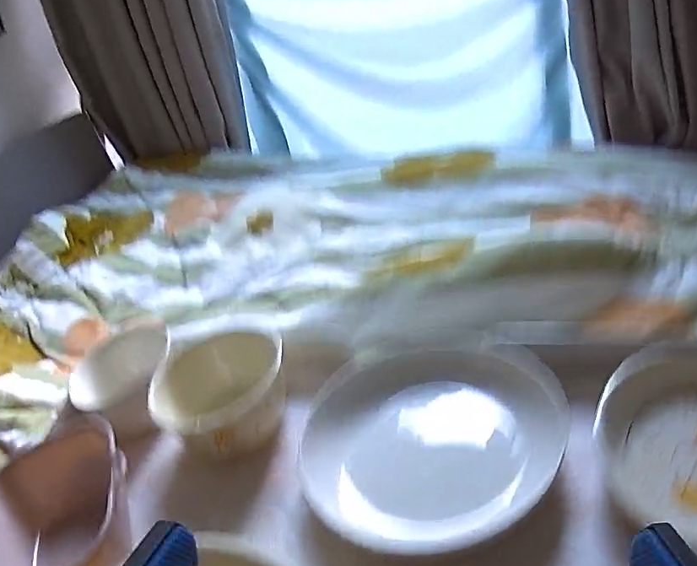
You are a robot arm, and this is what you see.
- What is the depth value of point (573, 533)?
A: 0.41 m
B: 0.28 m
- B
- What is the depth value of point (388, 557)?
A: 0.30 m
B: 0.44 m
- A
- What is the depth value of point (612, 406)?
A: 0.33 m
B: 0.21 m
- A
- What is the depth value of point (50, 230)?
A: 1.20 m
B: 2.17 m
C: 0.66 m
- A
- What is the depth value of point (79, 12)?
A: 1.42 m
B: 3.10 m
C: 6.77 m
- A
